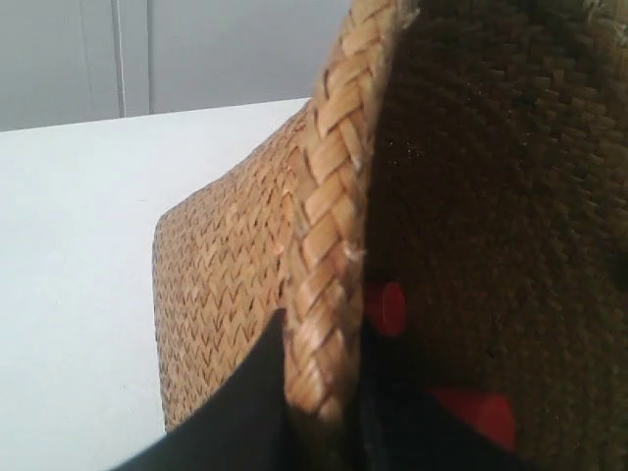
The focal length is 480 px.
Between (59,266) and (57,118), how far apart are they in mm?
632

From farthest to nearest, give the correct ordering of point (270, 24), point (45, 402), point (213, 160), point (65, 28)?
point (270, 24), point (65, 28), point (213, 160), point (45, 402)

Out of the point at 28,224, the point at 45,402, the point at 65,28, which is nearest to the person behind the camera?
the point at 45,402

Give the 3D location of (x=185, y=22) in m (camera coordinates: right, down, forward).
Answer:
(-0.254, -0.387, 0.980)

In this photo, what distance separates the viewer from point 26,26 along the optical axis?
0.843 metres

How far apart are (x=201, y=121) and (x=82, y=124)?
15.0cm

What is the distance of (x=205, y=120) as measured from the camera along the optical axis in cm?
68.6

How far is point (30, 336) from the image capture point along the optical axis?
0.423 m

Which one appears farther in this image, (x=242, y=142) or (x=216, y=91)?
(x=216, y=91)

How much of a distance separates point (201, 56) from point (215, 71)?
5.1 cm

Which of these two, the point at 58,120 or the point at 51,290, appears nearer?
the point at 51,290

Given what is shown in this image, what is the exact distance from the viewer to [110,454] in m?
0.374

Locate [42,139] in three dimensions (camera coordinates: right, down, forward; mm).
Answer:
(-326, -90, 590)

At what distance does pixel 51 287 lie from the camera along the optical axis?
45.9cm

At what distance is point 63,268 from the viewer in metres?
0.475

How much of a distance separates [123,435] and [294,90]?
1.008 meters

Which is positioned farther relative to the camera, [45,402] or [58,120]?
[58,120]

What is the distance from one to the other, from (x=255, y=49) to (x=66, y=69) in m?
0.394

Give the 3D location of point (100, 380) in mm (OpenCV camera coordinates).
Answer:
(-178, 140, 410)

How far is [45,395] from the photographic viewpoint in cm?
39.2

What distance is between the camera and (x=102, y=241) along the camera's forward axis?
19.95 inches

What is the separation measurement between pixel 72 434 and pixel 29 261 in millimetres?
179

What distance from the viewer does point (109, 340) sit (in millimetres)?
435
